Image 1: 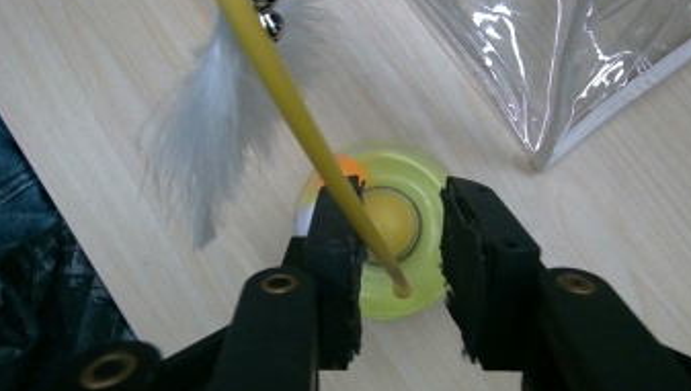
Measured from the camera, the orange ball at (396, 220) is 20.1 centimetres away.
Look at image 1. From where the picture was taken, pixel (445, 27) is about 28.2 centimetres away.
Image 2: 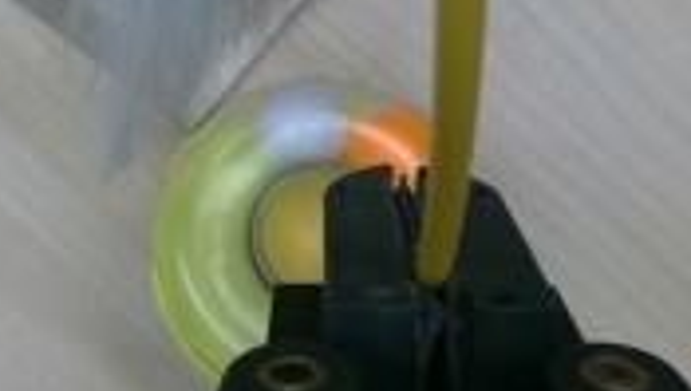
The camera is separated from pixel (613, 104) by 30.6 centimetres.
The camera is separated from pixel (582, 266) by 30.4 centimetres.
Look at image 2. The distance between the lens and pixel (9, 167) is 27.9 centimetres.
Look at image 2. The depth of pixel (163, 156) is 28.5 centimetres.
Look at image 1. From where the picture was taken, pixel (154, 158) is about 26.7 centimetres away.
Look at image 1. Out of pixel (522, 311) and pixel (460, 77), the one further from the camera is pixel (460, 77).
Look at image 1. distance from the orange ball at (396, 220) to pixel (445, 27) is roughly 15.0 centimetres
